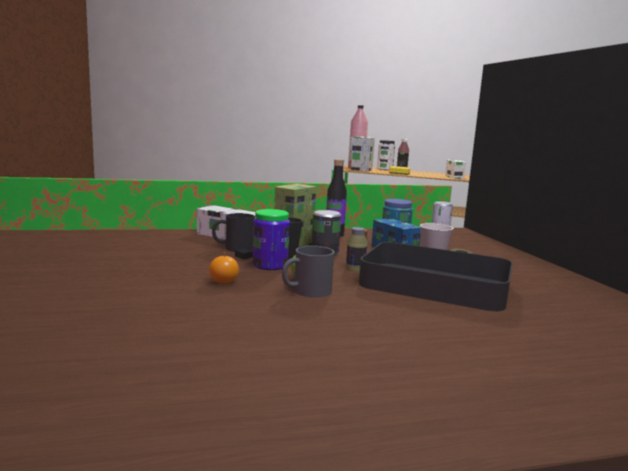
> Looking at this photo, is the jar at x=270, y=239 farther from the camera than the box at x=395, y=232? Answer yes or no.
No.
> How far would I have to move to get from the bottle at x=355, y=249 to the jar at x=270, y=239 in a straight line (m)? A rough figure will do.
Roughly 0.2m.
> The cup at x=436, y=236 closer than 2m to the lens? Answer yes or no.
Yes.
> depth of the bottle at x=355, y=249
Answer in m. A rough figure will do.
Roughly 1.2m from the viewpoint.
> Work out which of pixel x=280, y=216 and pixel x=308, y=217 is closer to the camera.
Pixel x=280, y=216 is nearer.
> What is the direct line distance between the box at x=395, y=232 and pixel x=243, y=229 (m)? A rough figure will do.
They're about 0.4m apart.
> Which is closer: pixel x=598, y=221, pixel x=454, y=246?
That would be pixel x=598, y=221.
